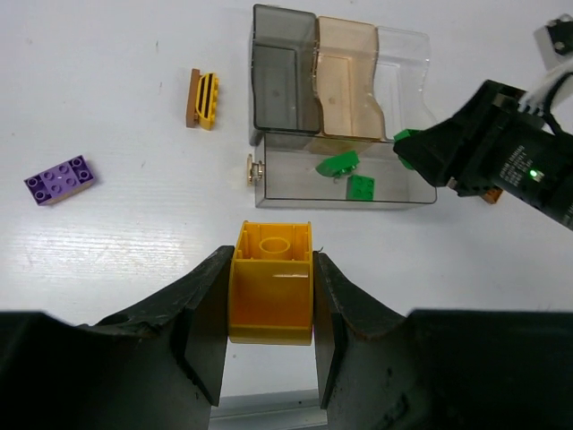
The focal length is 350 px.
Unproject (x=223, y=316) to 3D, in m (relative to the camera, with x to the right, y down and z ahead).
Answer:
(-0.021, 0.033, 0.118)

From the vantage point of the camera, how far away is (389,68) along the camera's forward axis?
53.1 cm

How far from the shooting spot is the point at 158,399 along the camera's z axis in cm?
6.6

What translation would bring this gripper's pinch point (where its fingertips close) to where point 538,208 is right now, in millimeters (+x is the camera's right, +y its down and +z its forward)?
(211, -25, 133)

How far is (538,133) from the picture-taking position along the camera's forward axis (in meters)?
0.28

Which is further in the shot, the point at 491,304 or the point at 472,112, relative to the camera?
the point at 491,304

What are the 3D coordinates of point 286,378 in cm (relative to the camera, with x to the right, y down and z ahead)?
(0.1, 19.5, 42.5)

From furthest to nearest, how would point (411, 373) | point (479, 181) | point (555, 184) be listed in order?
point (479, 181), point (555, 184), point (411, 373)

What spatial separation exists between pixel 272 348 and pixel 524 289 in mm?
396

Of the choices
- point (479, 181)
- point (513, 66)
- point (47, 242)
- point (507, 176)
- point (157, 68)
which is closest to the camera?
point (507, 176)

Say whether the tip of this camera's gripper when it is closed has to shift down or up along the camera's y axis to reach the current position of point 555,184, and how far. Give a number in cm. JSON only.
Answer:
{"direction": "up", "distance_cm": 4.2}

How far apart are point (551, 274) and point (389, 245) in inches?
11.34

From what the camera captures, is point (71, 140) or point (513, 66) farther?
point (513, 66)

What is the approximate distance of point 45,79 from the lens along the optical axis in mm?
407

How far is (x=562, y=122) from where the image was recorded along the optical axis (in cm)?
60.4

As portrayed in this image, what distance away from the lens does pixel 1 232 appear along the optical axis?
374mm

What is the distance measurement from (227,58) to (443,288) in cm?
43.5

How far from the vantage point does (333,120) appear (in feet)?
1.61

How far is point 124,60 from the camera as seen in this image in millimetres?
433

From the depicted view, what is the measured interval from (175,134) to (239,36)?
0.550 ft

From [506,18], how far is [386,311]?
740 millimetres

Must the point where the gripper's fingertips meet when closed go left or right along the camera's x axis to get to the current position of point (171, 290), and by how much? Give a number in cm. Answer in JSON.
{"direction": "left", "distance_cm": 2.5}

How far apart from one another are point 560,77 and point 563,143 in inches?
2.14

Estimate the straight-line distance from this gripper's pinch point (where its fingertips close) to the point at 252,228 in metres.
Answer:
0.02

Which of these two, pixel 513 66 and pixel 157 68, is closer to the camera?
pixel 157 68

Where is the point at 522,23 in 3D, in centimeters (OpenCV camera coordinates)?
(41.8, -34.5, 61.7)

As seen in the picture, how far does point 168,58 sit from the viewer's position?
17.62 inches
